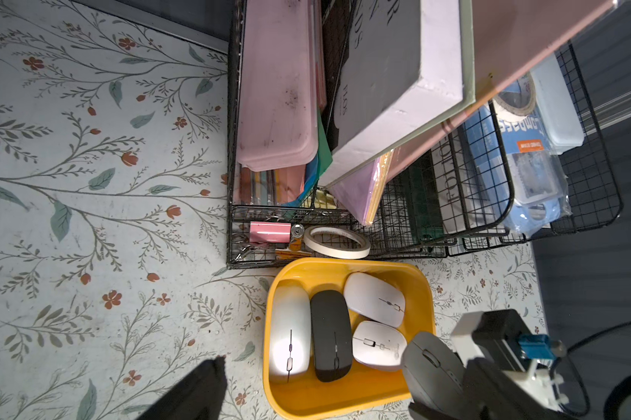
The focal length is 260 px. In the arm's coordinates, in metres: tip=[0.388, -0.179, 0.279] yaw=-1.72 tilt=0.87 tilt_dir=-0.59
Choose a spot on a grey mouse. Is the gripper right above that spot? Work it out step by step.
Grey mouse: pixel (433, 369)
Spot straight below the gripper: (245, 327)
Error right in the picture ≈ 0.161 m
Error up in the picture ≈ -0.032 m
Picture right, in the arm's axes = (cos(yaw), sin(yaw)) = (cos(-1.72), sin(-1.72)) = (-0.149, -0.989)
Picture up, in the arm's axes = (-sin(yaw), cos(yaw)) = (0.989, -0.149)
Move = error right × picture right + error up × picture up = 0.161 × (-0.149, -0.989) + (-0.032) × (0.989, -0.149) = (-0.056, -0.154) m
New position = tip + move = (0.388, -0.179) + (-0.056, -0.154) = (0.332, -0.333) m
Length of the move = √((-0.056)² + (-0.154)²) = 0.164 m
Lined up (within 0.02 m)? 0.164 ≥ 0.02, so no
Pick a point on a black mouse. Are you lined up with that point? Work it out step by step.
Black mouse: pixel (330, 314)
Spot straight below the gripper: (245, 327)
Error right in the picture ≈ 0.104 m
Error up in the picture ≈ 0.015 m
Picture right, in the arm's axes = (cos(yaw), sin(yaw)) = (cos(-1.72), sin(-1.72)) = (-0.149, -0.989)
Picture up, in the arm's axes = (-sin(yaw), cos(yaw)) = (0.989, -0.149)
Move = error right × picture right + error up × picture up = 0.104 × (-0.149, -0.989) + 0.015 × (0.989, -0.149) = (-0.001, -0.105) m
New position = tip + move = (0.388, -0.179) + (-0.001, -0.105) = (0.387, -0.284) m
Length of the move = √((-0.001)² + (-0.105)²) = 0.105 m
Lined up (within 0.02 m)? 0.105 ≥ 0.02, so no
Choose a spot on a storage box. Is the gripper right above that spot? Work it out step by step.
Storage box: pixel (305, 399)
Spot straight below the gripper: (245, 327)
Error right in the picture ≈ 0.070 m
Error up in the picture ≈ -0.074 m
Picture right, in the arm's axes = (cos(yaw), sin(yaw)) = (cos(-1.72), sin(-1.72)) = (-0.149, -0.989)
Picture up, in the arm's axes = (-sin(yaw), cos(yaw)) = (0.989, -0.149)
Move = error right × picture right + error up × picture up = 0.070 × (-0.149, -0.989) + (-0.074) × (0.989, -0.149) = (-0.084, -0.058) m
New position = tip + move = (0.388, -0.179) + (-0.084, -0.058) = (0.304, -0.237) m
Length of the move = √((-0.084)² + (-0.058)²) = 0.102 m
Lined up (within 0.02 m)? 0.102 ≥ 0.02, so no
